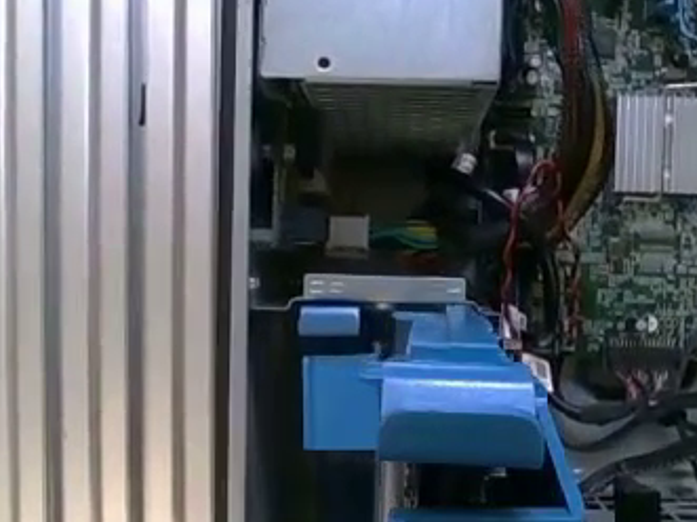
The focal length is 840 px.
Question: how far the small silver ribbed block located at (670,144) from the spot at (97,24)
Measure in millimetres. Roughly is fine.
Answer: 262 mm

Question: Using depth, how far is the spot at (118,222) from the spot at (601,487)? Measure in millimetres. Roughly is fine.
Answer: 249 mm

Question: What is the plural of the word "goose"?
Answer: The plural of "goose" is "geese".

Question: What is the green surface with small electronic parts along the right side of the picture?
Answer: A circuit board

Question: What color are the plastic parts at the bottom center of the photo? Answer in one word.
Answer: Blue

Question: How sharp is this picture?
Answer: It is a bit soft and grainy, so fine details are blurred.

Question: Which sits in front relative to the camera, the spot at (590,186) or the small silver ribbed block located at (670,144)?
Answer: the spot at (590,186)

